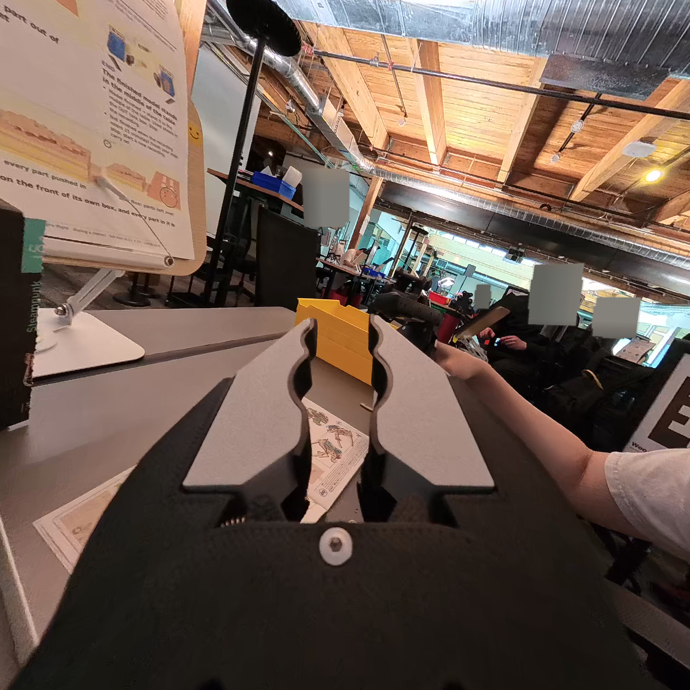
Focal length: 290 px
more distant: the yellow bin seen at x=343, y=345 or pixel x=621, y=515:
the yellow bin seen at x=343, y=345
the dark box seen at x=15, y=321 depth from viewpoint:
20.3 cm
further back: pixel x=493, y=393 or the poster seen at x=79, y=129:
pixel x=493, y=393
pixel x=280, y=209 compared to pixel x=527, y=346, nearer:
pixel x=527, y=346
the poster seen at x=79, y=129 / the dark box seen at x=15, y=321 distance:
19.3 cm
